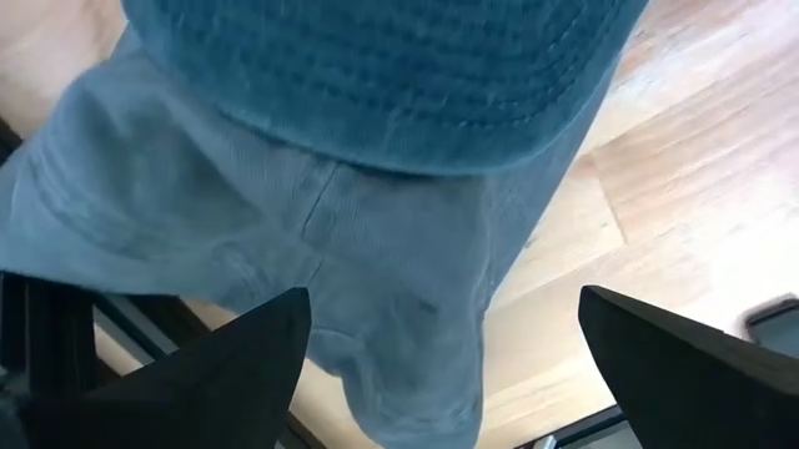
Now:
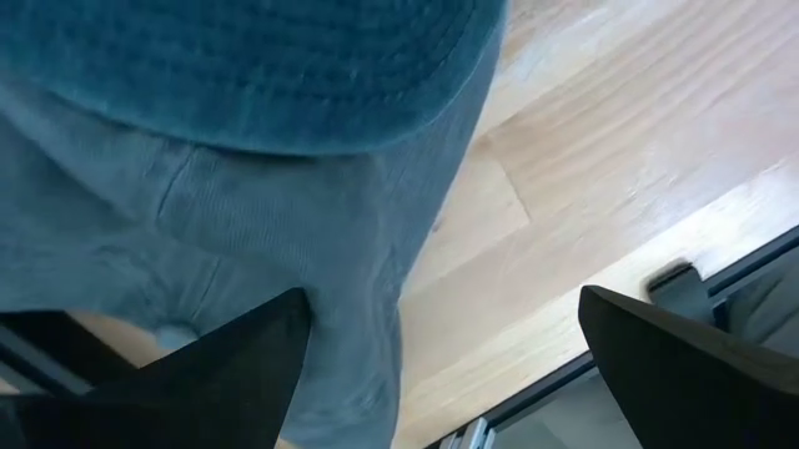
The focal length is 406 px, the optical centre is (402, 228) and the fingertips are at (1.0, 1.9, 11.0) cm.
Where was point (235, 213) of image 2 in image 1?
[369, 227]
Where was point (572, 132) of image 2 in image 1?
[682, 154]
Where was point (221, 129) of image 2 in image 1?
[366, 148]
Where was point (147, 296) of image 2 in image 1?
[252, 288]
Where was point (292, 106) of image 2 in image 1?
[431, 129]
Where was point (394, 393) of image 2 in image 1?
[481, 406]
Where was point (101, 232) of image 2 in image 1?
[228, 230]
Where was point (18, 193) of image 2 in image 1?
[173, 193]
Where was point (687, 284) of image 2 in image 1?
[793, 322]
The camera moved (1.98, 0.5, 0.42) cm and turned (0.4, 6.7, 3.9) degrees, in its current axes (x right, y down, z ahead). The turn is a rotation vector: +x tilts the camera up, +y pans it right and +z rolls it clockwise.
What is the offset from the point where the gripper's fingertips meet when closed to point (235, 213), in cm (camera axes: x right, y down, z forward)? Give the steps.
Same point in image 1: (369, 227)
Lens distortion: small
Corrected for the turn = (369, 227) rotated by (-0.4, -6.7, -3.9) degrees = (321, 234)
Disparity in x = 321 - 235 = 86 px
Pixels from centre = 321 - 402 = -81 px
Depth = (focal length × move right - pixels from centre × move ahead) / disparity = (406 × 1.98 - (-81) × 0.42) / 86 = (803.88 - (-34.02)) / 86 = 837.9 / 86 = 9.7 cm
Right of the camera = (x - centre x) × depth / focal length = (235 - 402) × 9.7 / 406 = -4.0 cm
Down from the camera = (y - centre y) × depth / focal length = (213 - 228) × 9.7 / 406 = -0.4 cm
Offset = (right, down, depth) - fingertips = (-4.0, -0.4, 9.7) - (1.0, 1.9, 11.0) = (-5.0, -2.3, -1.3) cm
Between the fingers? no
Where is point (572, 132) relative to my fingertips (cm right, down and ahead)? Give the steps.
Same point in image 1: (682, 154)
Lens distortion: small
Corrected for the turn = (682, 154) rotated by (-0.4, -6.7, -3.9) degrees = (612, 146)
Disparity in x = 612 - 572 = 40 px
Pixels from centre = 612 - 402 = 210 px
Depth = (focal length × move right - pixels from centre × move ahead) / disparity = (406 × 1.98 - 210 × 0.42) / 40 = (803.88 - 88.2) / 40 = 715.68 / 40 = 17.9 cm
Right of the camera = (x - centre x) × depth / focal length = (572 - 402) × 17.9 / 406 = 7.5 cm
Down from the camera = (y - centre y) × depth / focal length = (132 - 228) × 17.9 / 406 = -4.2 cm
Offset = (right, down, depth) - fingertips = (7.5, -4.2, 17.9) - (1.0, 1.9, 11.0) = (6.5, -6.1, 6.9) cm
Between the fingers? no
